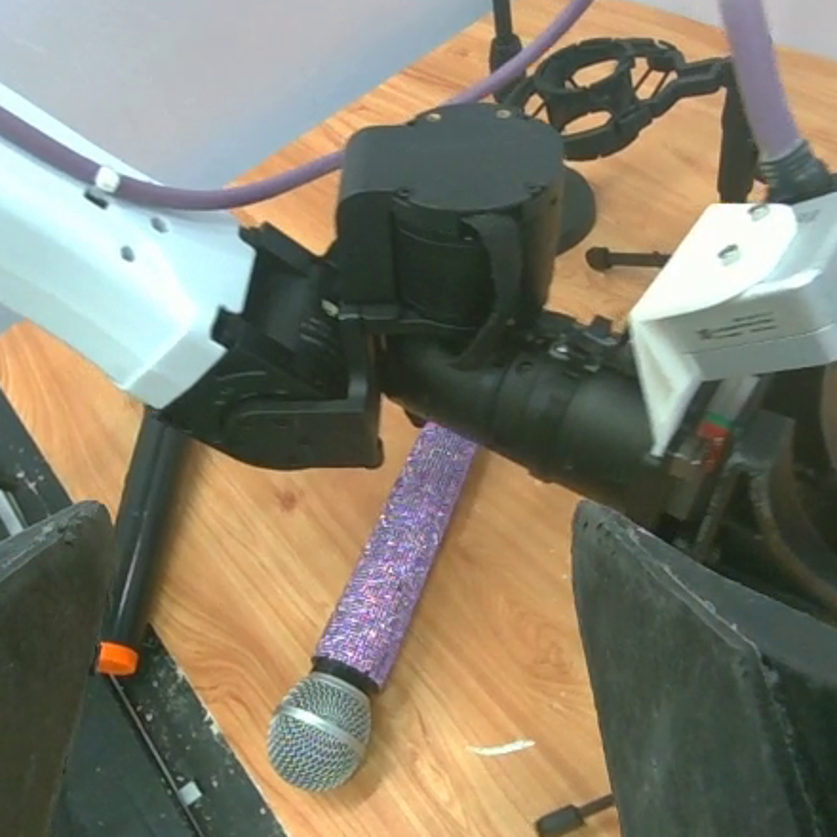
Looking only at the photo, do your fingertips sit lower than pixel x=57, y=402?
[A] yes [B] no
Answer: [A] yes
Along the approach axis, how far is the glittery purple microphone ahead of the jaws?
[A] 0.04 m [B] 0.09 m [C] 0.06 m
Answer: [C] 0.06 m
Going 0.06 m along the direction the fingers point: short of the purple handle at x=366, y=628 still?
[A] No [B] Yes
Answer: [B] Yes
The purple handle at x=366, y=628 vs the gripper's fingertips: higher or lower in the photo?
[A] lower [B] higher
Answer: [A] lower
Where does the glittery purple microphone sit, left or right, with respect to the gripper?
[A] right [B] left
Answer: [B] left
